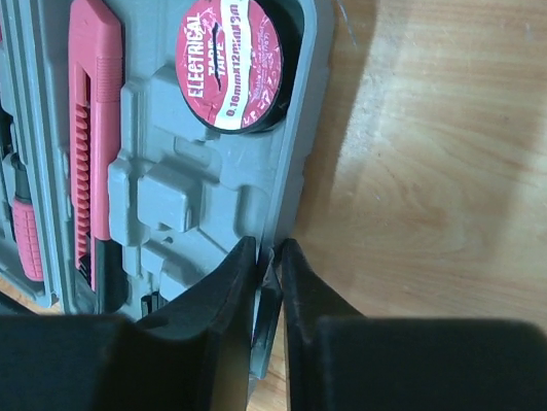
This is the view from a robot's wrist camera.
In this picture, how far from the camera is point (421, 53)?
4.3 inches
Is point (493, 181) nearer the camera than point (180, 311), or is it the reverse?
point (180, 311)
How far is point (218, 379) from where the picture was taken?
2.4 inches
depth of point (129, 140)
6.5 inches
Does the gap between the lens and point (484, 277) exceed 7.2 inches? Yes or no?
no
